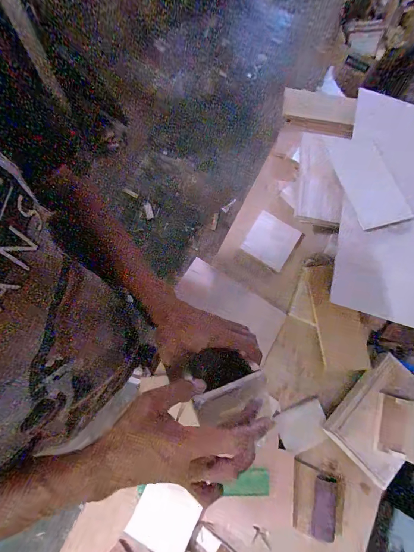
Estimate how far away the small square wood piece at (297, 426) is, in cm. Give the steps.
Edge pixels: (278, 437), (325, 416)
Physical size ~ 10.6 cm
Apparent size = sqrt((325 - 278)**2 + (437 - 416)**2) = 51 px
Focal length ~ 280 px
Distance = focal length * physical size / apparent size = 280 * 10.6 / 51 = 58.2 cm
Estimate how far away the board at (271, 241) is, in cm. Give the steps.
Edge pixels: (250, 229), (290, 253)
Physical size ~ 11.6 cm
Apparent size = sqrt((290 - 250)**2 + (253 - 229)**2) = 47 px
Distance = focal length * physical size / apparent size = 280 * 11.6 / 47 = 69.1 cm
